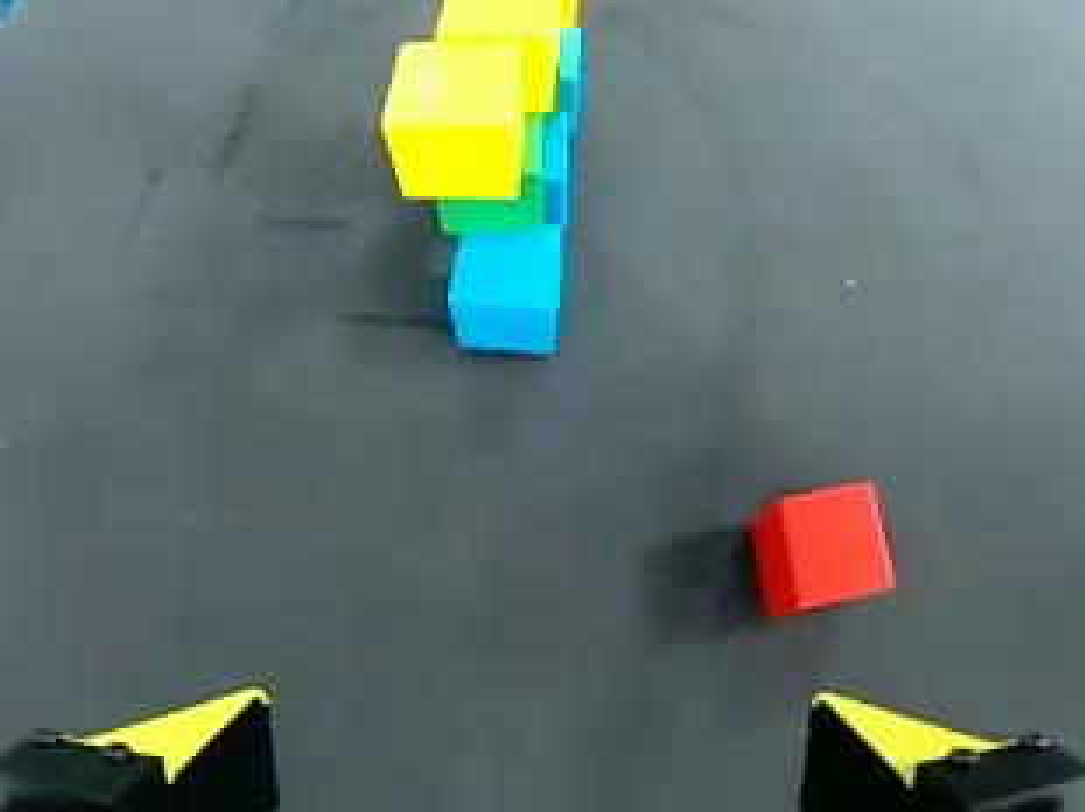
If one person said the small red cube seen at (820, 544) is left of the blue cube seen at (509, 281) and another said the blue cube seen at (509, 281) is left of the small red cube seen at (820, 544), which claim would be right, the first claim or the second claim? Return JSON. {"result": "the second claim"}
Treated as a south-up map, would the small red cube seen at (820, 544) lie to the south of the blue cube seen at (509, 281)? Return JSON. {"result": "no"}
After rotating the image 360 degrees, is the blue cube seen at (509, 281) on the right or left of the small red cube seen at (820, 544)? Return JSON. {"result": "left"}
